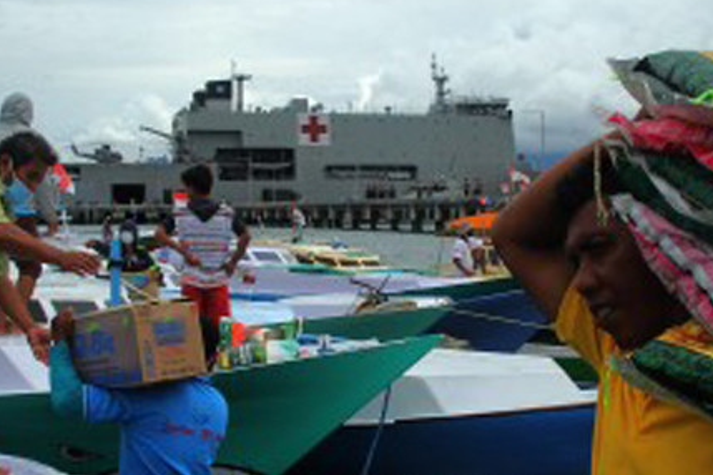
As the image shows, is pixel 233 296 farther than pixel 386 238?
No

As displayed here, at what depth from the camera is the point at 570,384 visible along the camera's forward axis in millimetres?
9869

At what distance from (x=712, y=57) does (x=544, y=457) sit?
7532mm

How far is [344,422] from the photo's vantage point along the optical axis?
9.14 meters

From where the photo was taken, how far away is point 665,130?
1870mm

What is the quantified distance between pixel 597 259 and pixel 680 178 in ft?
0.88

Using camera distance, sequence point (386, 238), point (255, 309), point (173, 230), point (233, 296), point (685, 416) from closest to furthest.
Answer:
point (685, 416) → point (173, 230) → point (255, 309) → point (233, 296) → point (386, 238)

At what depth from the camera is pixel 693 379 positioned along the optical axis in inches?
66.0

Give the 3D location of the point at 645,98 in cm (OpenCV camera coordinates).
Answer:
(51, -24, 198)

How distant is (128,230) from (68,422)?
2.15 meters

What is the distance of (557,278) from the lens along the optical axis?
2.49 m

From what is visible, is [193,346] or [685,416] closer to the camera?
[685,416]

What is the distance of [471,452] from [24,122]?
4434mm

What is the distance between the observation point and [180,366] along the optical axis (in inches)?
198

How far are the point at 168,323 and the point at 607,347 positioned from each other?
2.99 metres

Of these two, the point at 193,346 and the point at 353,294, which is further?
the point at 353,294

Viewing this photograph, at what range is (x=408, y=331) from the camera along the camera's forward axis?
49.9 feet

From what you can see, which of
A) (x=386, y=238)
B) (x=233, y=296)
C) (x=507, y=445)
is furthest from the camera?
(x=386, y=238)

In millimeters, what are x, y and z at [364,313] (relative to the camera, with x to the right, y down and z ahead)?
(113, 1015, 15226)

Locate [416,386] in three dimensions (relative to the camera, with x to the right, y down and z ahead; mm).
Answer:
(511, 1271, 9655)

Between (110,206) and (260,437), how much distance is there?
74.0 metres

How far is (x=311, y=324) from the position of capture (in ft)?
46.8

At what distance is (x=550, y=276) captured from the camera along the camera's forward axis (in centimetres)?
250
